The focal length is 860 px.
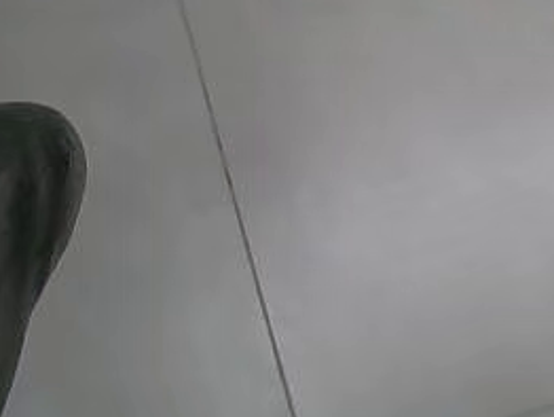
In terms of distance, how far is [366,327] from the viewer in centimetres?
72.8

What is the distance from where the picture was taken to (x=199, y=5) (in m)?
0.824

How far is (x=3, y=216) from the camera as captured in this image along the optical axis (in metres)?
0.078

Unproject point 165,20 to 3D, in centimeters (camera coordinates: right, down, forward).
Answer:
(-10.7, -18.2, 81.5)

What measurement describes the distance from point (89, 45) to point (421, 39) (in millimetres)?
322

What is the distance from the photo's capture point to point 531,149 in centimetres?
80.7

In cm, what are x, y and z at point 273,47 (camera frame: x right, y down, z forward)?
(-0.3, -15.5, 81.6)

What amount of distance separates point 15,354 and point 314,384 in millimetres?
628

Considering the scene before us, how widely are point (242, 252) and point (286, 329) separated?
0.246 ft

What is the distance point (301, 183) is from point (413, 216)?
105mm

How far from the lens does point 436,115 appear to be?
31.82 inches

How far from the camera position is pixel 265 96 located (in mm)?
797

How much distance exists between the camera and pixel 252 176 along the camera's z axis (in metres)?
0.767

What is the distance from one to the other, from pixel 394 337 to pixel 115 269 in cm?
23.9

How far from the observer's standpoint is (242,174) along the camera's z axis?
2.516 feet

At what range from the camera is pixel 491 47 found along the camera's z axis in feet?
2.756

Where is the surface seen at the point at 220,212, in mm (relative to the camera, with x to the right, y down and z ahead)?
(-49, 3, 752)
